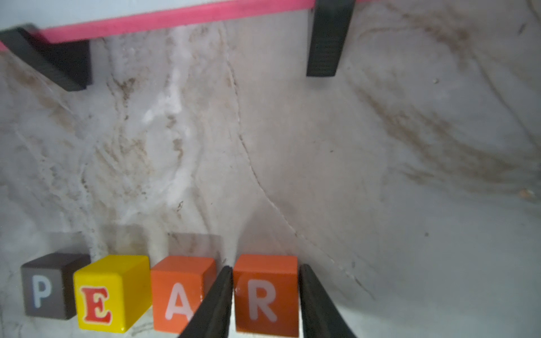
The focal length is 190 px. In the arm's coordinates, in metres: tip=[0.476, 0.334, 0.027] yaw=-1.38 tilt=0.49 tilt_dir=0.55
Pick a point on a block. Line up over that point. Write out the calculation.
Block: pixel (265, 276)
Spot straight below the gripper: (267, 276)
Gap right in the picture: about 0.001 m
Gap up in the picture: about 0.007 m
Picture right, in the arm's axes = (cos(yaw), sin(yaw)) = (cos(-1.38), sin(-1.38)) = (0.190, -0.982)
Picture up, in the arm's axes = (-sin(yaw), cos(yaw)) = (0.982, 0.190)
Move = gap right * picture right + gap up * picture up = 0.001 * (0.190, -0.982) + 0.007 * (0.982, 0.190) = (0.007, 0.000) m
Goal = tip + move = (0.476, 0.334) + (0.007, 0.000) = (0.483, 0.334) m
Length of the move = sqrt(0.007^2 + 0.000^2) = 0.007 m
Lined up to begin with (within 0.02 m)? 0.007 < 0.02, so yes
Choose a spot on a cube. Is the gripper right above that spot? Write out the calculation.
Cube: pixel (48, 272)
Spot straight below the gripper: (267, 276)
Gap right in the picture: about -0.125 m
Gap up in the picture: about -0.005 m, ignoring height (the point only appears above the landing spot because of the viewpoint)
Picture right, in the arm's axes = (cos(yaw), sin(yaw)) = (cos(-1.38), sin(-1.38)) = (0.190, -0.982)
Picture up, in the arm's axes = (-sin(yaw), cos(yaw)) = (0.982, 0.190)
Move = gap right * picture right + gap up * picture up = -0.125 * (0.190, -0.982) + (-0.005) * (0.982, 0.190) = (-0.029, 0.122) m
Goal = tip + move = (0.476, 0.334) + (-0.029, 0.122) = (0.447, 0.456) m
Length of the move = sqrt((-0.029)^2 + 0.122^2) = 0.125 m
Lined up (within 0.02 m)? 0.125 >= 0.02, so no
